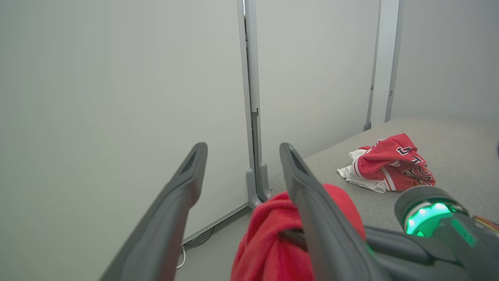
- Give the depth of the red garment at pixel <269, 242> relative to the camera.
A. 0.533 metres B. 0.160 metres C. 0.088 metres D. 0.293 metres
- C. 0.088 metres
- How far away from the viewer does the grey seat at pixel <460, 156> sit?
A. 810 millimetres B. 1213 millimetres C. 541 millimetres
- C. 541 millimetres
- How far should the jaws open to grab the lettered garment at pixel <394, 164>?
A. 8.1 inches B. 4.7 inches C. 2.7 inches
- B. 4.7 inches
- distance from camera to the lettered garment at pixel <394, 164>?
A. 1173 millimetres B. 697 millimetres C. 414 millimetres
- C. 414 millimetres
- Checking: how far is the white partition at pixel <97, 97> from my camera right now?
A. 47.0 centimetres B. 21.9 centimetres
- A. 47.0 centimetres
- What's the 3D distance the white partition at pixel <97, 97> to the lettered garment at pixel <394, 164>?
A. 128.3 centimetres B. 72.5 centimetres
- B. 72.5 centimetres
